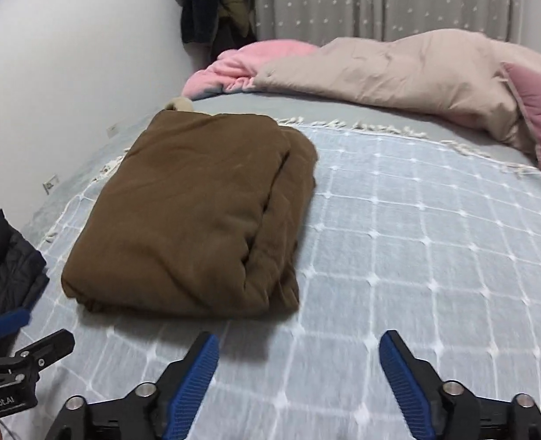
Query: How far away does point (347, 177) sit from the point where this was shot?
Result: Approx. 41.1 cm
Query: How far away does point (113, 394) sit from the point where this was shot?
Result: Approx. 19.2 cm
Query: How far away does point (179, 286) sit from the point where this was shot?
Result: Approx. 20.2 cm
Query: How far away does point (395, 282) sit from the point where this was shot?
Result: Approx. 26.1 cm
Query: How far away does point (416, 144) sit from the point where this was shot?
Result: Approx. 49.5 cm
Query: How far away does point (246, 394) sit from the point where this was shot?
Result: Approx. 19.3 cm
